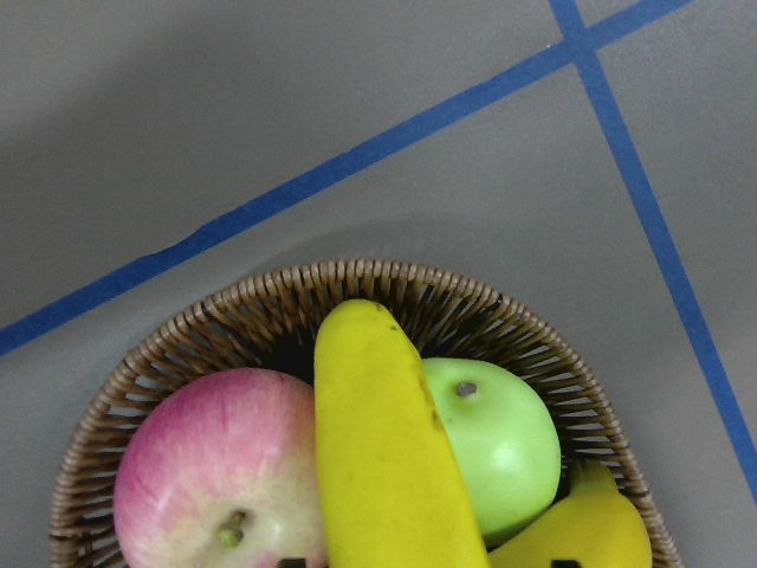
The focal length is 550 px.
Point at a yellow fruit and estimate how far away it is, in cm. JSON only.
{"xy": [395, 502], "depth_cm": 13.3}
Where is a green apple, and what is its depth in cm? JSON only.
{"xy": [498, 423], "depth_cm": 18.0}
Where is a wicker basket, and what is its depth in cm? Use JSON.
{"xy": [258, 322], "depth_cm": 20.7}
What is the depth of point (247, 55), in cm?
22.2
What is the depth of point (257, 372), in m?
0.18
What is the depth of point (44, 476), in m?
0.24
